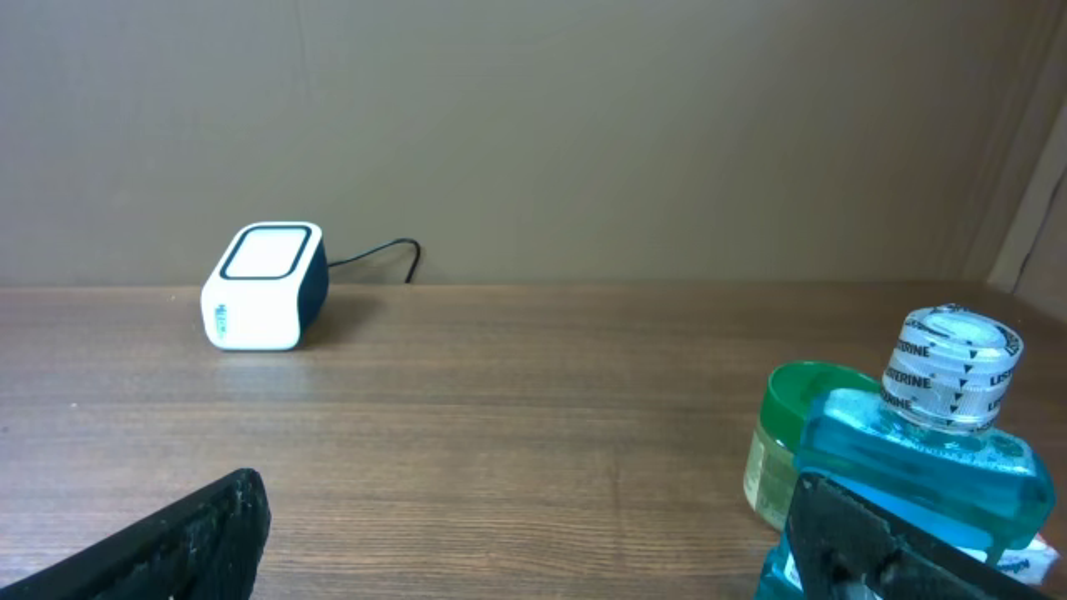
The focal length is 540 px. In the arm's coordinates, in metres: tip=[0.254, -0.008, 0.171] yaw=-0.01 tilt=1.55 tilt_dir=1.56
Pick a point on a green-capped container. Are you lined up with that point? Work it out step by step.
Green-capped container: pixel (802, 380)
Where the gripper would land if it went straight down: below the image
Error right in the image ≈ 0.155 m
Error up in the image ≈ 0.186 m
Image right, in the arm's axes = (cos(yaw), sin(yaw)) = (cos(-0.01), sin(-0.01)) = (1.000, -0.010)
Image up, in the arm's axes = (-sin(yaw), cos(yaw)) = (0.010, 1.000)
Move = error right * image right + error up * image up = 0.155 * (1.000, -0.010) + 0.186 * (0.010, 1.000) = (0.157, 0.184) m
New position = tip + move = (0.254, -0.008) + (0.157, 0.184) = (0.411, 0.176) m
Distance to move = sqrt(0.157^2 + 0.184^2) = 0.242 m
Lined up (within 0.02 m)? 0.242 >= 0.02, so no
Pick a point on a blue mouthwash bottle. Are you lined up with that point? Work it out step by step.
Blue mouthwash bottle: pixel (906, 442)
Where the gripper would land if it went straight down: below the image
Error right in the image ≈ 0.133 m
Error up in the image ≈ 0.078 m
Image right, in the arm's axes = (cos(yaw), sin(yaw)) = (cos(-0.01), sin(-0.01)) = (1.000, -0.010)
Image up, in the arm's axes = (-sin(yaw), cos(yaw)) = (0.010, 1.000)
Move = error right * image right + error up * image up = 0.133 * (1.000, -0.010) + 0.078 * (0.010, 1.000) = (0.134, 0.077) m
New position = tip + move = (0.254, -0.008) + (0.134, 0.077) = (0.388, 0.069) m
Distance to move = sqrt(0.134^2 + 0.077^2) = 0.155 m
Lined up (within 0.02 m)? 0.155 >= 0.02, so no
